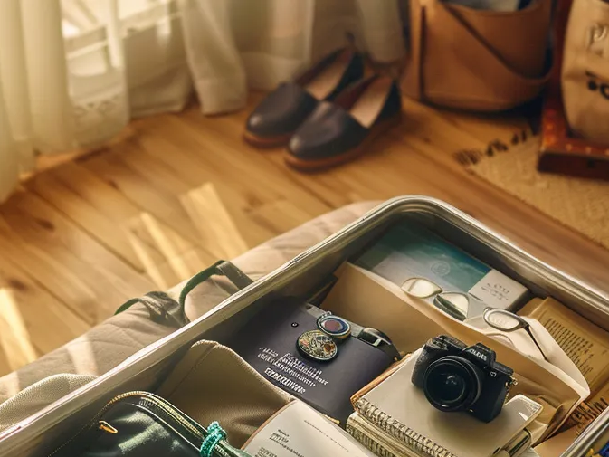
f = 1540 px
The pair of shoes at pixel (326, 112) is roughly 18 cm across.
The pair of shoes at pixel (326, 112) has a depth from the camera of 277 cm.
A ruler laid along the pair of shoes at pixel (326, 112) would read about 29 cm.
